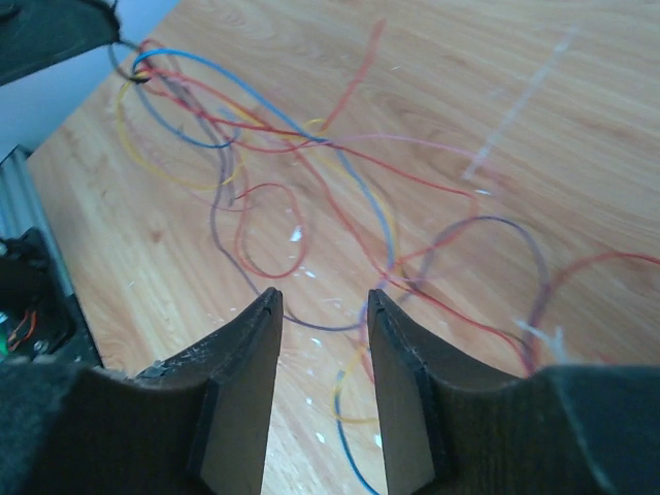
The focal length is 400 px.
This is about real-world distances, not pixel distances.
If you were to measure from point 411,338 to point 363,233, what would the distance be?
0.791ft

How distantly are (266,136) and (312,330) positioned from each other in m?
0.218

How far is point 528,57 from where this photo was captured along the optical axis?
1.104ft

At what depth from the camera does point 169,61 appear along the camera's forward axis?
0.565 meters

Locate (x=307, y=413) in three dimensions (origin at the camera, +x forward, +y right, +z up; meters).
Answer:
(0.295, -0.014, -0.124)

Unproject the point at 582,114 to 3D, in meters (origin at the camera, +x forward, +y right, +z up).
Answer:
(0.300, 0.193, 0.098)

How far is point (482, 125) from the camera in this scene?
33.0 cm

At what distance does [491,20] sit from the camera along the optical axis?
0.367 metres

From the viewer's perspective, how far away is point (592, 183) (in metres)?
0.278

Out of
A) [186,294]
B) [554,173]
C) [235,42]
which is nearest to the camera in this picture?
[554,173]

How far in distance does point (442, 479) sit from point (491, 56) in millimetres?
377

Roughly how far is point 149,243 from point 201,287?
10.0cm

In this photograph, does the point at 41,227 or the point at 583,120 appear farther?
the point at 41,227

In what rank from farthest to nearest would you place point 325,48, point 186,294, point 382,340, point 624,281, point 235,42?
point 235,42 → point 325,48 → point 186,294 → point 624,281 → point 382,340

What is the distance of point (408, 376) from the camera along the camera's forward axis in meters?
0.076

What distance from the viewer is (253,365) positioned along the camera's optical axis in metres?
0.089

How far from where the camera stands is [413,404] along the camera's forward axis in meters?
0.072

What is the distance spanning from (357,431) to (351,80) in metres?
0.324

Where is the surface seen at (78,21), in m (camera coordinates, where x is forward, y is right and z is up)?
(0.180, -0.112, 0.101)

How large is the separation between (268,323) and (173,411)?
0.062 meters

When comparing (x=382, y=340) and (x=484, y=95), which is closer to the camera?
(x=382, y=340)

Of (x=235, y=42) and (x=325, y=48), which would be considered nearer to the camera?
(x=325, y=48)

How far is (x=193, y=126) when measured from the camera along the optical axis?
0.483 meters
